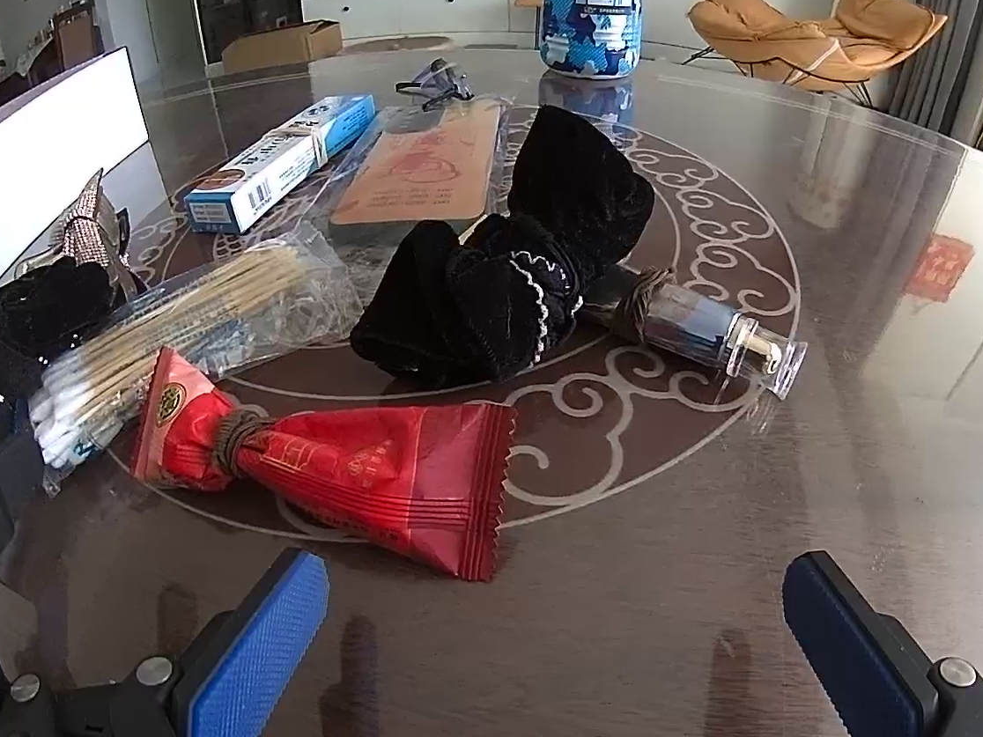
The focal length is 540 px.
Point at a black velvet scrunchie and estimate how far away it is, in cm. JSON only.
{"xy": [517, 287], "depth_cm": 14.5}
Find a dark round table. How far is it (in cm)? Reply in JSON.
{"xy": [852, 463], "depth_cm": 15.2}
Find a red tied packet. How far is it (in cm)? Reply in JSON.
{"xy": [358, 463], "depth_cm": 11.4}
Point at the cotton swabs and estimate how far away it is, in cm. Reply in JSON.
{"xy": [191, 331], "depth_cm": 15.5}
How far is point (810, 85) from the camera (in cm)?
140.5
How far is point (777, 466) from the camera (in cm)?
15.1
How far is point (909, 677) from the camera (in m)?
0.061
